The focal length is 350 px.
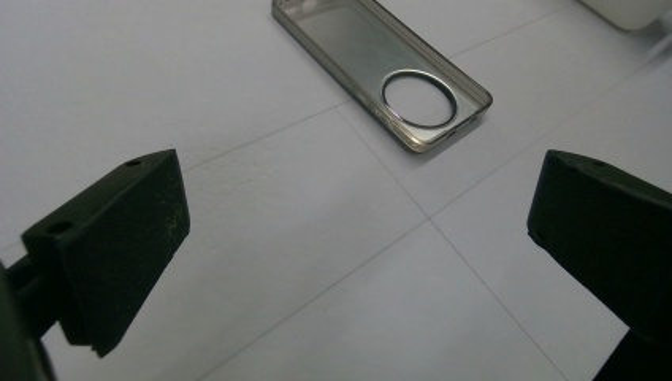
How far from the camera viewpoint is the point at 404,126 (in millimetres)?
227

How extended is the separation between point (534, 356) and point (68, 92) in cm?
28.6

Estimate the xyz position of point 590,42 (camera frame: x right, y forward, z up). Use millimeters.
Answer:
(238, 319, 139)

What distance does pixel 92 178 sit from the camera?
172mm

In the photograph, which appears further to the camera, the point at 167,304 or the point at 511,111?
the point at 511,111

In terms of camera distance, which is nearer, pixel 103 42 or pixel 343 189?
pixel 343 189

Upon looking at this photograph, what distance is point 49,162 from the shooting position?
172 millimetres

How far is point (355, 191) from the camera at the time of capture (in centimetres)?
19.7

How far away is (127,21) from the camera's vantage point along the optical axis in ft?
0.75

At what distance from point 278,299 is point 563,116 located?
0.814ft

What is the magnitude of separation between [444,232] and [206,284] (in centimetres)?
12.7

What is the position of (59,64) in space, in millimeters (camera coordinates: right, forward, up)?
(-164, 202, 75)

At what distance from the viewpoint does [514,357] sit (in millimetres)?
166

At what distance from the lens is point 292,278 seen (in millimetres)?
166

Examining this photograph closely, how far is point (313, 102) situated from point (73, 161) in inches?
5.35

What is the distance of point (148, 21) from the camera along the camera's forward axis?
233 mm

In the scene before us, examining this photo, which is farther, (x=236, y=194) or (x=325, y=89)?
(x=325, y=89)
